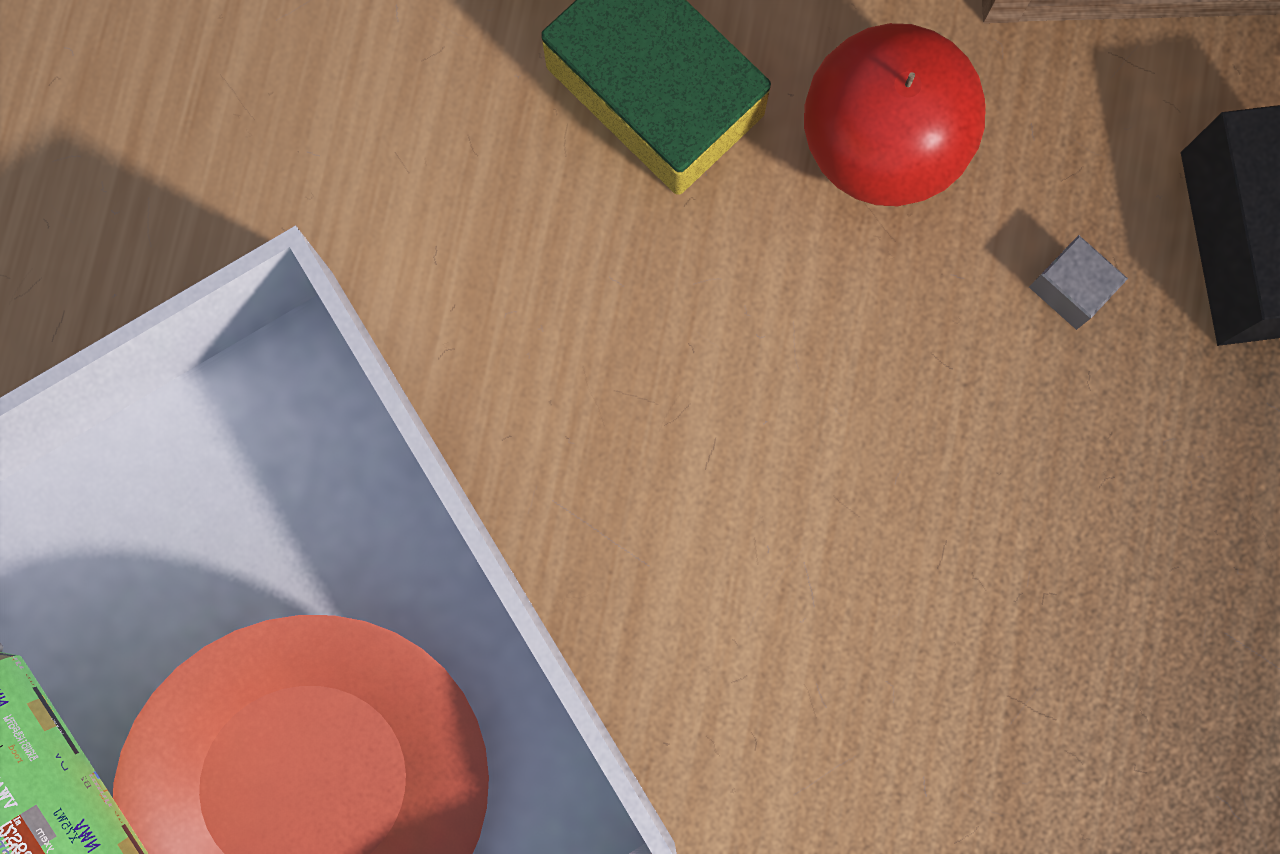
From where the picture was taken, the block located at (1078, 282) is about 27 inches away.
The camera depth at the spot at pixel (495, 667) is 27 inches.
From the look of it, the sponge located at (657, 81) is 27 inches from the camera.
